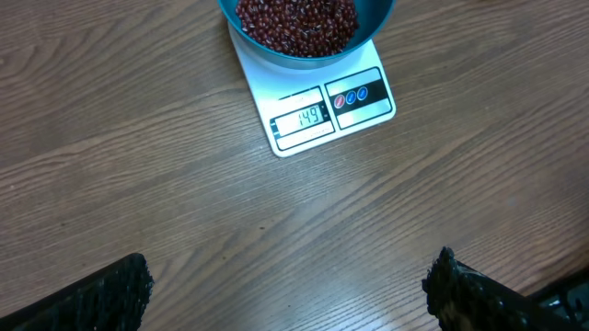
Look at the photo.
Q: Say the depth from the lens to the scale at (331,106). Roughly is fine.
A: about 340 mm
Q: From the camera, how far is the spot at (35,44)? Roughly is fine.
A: about 338 mm
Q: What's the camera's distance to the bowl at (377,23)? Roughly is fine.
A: about 274 mm
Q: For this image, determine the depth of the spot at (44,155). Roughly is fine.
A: about 327 mm
